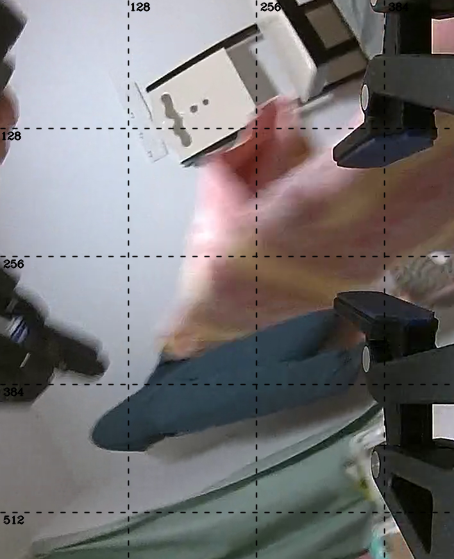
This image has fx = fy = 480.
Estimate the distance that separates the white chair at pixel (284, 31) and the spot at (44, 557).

6.5 feet.

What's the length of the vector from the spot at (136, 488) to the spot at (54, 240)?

3.4 feet.

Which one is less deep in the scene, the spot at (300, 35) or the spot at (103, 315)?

The spot at (300, 35).

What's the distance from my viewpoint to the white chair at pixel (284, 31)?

4.2 feet.

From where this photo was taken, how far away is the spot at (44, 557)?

4.8 feet.

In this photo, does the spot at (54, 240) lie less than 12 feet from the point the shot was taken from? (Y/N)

Y.

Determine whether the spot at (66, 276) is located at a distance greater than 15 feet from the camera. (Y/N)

N.

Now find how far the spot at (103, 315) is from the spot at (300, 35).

4.1 feet.

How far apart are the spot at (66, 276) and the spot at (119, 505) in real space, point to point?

3.0 feet.

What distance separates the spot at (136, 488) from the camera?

5.6 feet.

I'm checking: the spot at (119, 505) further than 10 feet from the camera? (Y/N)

N.

